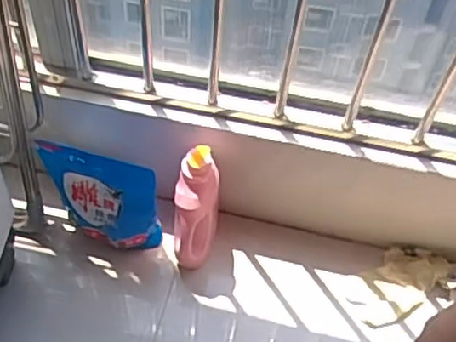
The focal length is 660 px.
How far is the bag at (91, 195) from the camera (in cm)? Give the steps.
Edges: (36, 142), (161, 243)
Actual size ~ 32.5 cm
Size in pixels = sqrt((161 - 36)**2 + (243 - 142)**2) = 161 px
Distance = focal length * actual size / size in pixels = 660 * 32.5 / 161 = 133.2 cm
